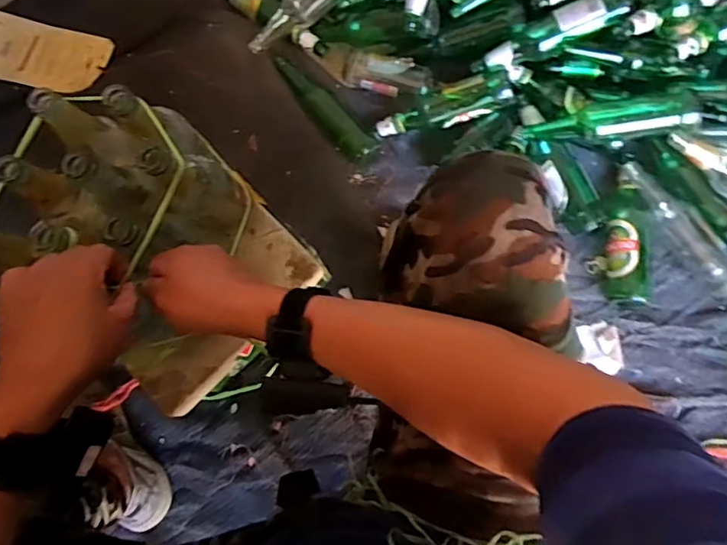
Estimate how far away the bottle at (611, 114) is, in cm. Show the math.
Edge pixels: (525, 134), (700, 106)
Real size: about 29.2 cm
Apparent size = sqrt((700 - 525)^2 + (134 - 106)^2) = 177 px
Focal length: about 560 px
Depth = focal length * real size / apparent size = 560 * 29.2 / 177 = 92.4 cm
